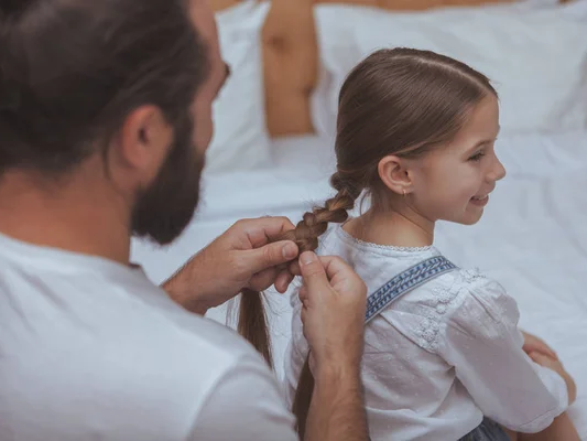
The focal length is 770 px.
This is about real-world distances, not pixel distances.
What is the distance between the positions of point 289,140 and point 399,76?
1.42 m

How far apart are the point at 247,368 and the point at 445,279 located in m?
0.34

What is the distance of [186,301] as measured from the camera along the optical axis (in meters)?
1.10

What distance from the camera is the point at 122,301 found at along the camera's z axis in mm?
743

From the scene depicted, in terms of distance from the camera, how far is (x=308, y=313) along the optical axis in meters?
0.95

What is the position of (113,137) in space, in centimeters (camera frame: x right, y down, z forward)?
(-18, -8, 76)

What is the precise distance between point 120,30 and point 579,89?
6.12 feet

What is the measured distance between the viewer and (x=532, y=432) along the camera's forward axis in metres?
1.16

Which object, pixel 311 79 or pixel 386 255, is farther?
pixel 311 79

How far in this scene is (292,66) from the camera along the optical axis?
243cm

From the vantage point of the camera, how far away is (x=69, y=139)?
0.76 meters

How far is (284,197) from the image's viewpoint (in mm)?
1916

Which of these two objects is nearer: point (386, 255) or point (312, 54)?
point (386, 255)

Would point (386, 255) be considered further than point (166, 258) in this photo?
No

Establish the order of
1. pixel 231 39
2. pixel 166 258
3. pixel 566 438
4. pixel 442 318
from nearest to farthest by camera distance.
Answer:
pixel 442 318, pixel 566 438, pixel 166 258, pixel 231 39

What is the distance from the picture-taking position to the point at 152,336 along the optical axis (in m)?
0.73

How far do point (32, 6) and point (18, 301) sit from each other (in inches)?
11.1

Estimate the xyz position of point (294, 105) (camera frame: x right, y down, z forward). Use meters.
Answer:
(0.00, -0.37, 2.46)

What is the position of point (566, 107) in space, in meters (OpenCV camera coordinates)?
(0.80, -0.33, 2.26)

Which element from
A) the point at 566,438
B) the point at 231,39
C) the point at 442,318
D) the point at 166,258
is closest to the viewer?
the point at 442,318

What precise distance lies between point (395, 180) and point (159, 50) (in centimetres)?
39

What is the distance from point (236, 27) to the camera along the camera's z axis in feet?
7.13

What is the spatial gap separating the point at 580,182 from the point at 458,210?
1.09 m
